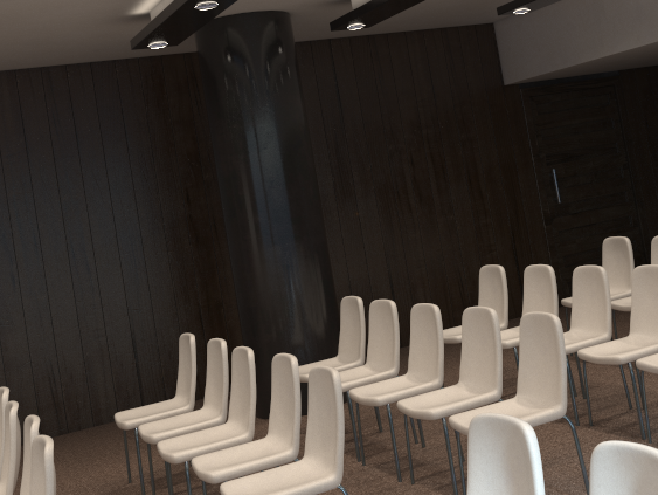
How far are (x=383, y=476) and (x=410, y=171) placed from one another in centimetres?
482

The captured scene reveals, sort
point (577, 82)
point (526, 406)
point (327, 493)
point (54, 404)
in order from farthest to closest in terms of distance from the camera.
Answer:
1. point (577, 82)
2. point (54, 404)
3. point (327, 493)
4. point (526, 406)

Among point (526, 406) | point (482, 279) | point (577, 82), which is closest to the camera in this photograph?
point (526, 406)

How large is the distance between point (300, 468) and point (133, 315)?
15.9 ft

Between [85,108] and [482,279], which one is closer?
[482,279]

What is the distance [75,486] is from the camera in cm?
730

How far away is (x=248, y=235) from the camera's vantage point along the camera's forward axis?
26.6 ft

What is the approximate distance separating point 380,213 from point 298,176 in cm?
233

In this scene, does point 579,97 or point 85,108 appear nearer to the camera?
point 85,108

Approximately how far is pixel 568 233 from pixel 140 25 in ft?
18.2

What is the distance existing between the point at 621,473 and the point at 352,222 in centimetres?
745

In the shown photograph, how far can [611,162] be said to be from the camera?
11433mm

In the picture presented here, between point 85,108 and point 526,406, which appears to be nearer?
point 526,406

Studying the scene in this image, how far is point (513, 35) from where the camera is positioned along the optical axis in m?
10.5

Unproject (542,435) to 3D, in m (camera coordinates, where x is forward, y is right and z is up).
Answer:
(6.32, 1.30, -1.13)

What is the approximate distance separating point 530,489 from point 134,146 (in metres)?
6.85

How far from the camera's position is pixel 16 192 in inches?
355

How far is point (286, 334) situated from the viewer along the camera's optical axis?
26.6 feet

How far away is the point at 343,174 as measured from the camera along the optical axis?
1015cm

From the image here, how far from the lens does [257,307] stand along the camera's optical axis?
814 cm

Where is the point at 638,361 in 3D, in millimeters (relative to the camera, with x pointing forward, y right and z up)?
(5665, 1707, -623)

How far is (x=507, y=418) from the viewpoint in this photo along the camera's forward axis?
3.27m

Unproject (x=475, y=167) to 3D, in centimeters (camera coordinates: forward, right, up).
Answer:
(1072, 154, 83)
